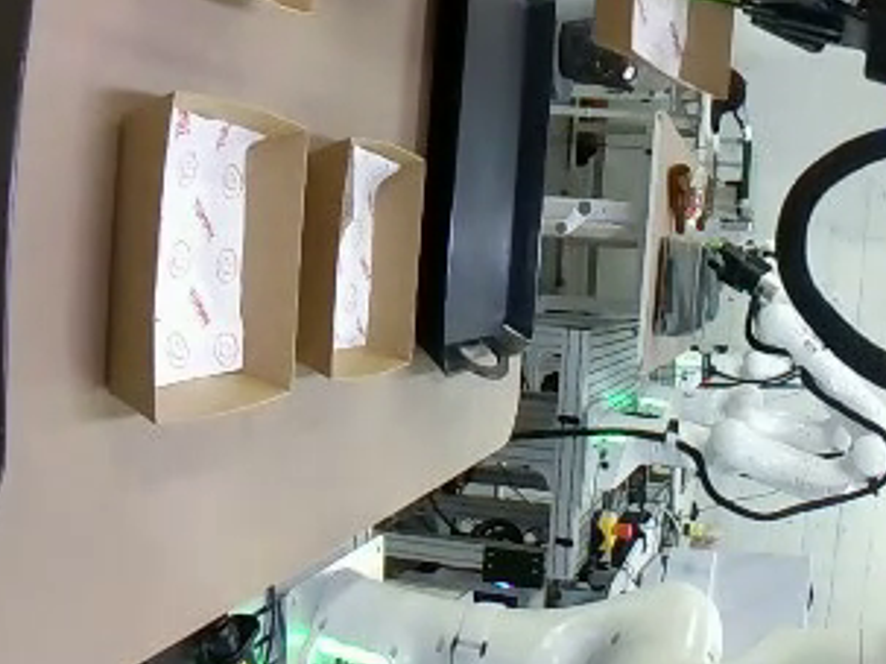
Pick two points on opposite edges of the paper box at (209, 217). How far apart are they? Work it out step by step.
Actual size ≈ 15.7 cm
Edge pixels: (196, 416), (217, 101)
Apparent size = sqrt((217 - 196)^2 + (416 - 101)^2) = 316 px
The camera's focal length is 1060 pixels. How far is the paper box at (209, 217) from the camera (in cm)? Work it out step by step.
Distance from the camera = focal length * actual size / apparent size = 1060 * 15.7 / 316 = 52.7 cm
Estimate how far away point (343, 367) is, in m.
0.674
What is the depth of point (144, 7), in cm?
43.5
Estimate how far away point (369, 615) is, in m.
1.033
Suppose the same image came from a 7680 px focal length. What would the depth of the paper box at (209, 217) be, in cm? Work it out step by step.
Distance from the camera = focal length * actual size / apparent size = 7680 * 15.7 / 316 = 381.6 cm
